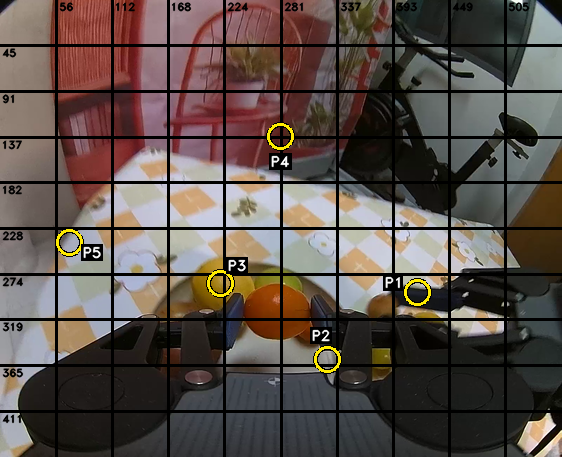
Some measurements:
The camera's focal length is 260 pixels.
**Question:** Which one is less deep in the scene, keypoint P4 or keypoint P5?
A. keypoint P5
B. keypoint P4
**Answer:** A.

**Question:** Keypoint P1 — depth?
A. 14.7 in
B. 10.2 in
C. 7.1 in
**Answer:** C.

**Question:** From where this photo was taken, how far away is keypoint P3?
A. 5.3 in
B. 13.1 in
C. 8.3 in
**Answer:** C.

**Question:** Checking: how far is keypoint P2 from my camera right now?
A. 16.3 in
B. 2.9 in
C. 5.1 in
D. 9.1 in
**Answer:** D.

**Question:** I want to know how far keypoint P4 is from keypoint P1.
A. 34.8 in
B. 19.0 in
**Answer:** A.

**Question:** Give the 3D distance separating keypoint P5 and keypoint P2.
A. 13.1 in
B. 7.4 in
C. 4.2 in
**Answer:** A.

